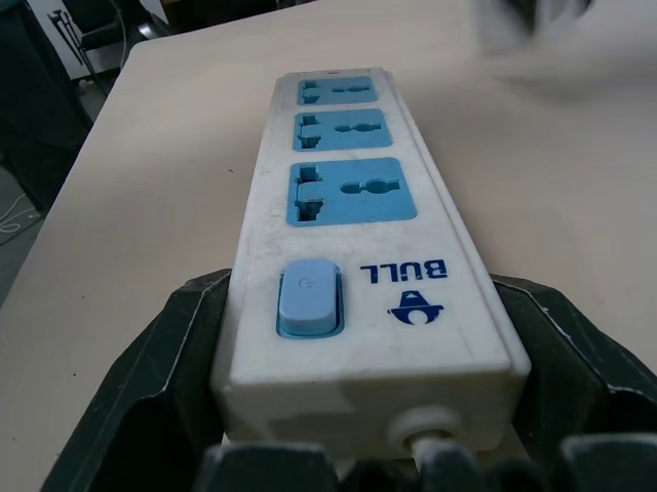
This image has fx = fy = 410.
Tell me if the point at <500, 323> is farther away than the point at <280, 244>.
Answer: Nope.
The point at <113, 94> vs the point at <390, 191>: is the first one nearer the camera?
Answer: Nope.
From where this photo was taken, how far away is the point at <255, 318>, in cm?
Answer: 7.3 centimetres.
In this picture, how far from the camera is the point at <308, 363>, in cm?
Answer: 6.6 centimetres.
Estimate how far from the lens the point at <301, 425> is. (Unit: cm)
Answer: 6.9 centimetres.
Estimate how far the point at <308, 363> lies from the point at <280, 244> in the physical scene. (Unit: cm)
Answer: 3.2 centimetres.
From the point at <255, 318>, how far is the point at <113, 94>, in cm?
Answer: 36.3 centimetres.
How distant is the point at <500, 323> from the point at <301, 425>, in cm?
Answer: 3.8 centimetres.
